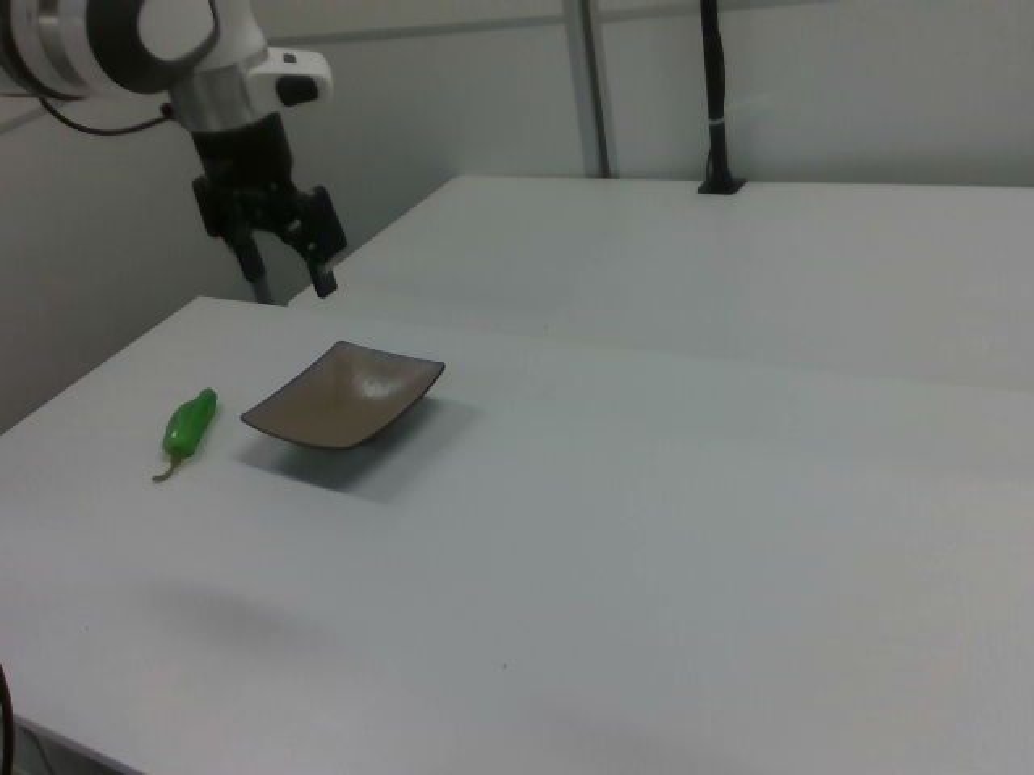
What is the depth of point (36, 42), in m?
0.676
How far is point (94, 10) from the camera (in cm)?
65.0
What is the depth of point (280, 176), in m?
0.835
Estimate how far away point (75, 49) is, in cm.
66.5
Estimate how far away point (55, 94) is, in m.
0.723
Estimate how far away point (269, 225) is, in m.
0.860
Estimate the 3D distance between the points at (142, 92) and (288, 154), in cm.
16.3
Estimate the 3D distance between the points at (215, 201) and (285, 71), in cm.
16.4
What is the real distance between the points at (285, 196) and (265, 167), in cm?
3.1
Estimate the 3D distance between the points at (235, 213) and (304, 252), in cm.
7.3
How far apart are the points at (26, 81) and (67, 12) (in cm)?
8.2
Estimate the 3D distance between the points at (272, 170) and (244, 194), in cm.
5.0
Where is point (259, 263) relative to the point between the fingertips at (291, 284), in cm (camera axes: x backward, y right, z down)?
-1.9, -3.5, -2.2
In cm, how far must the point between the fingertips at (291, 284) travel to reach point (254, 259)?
4.8
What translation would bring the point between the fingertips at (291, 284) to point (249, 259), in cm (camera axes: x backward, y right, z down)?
-0.7, -4.2, -2.5
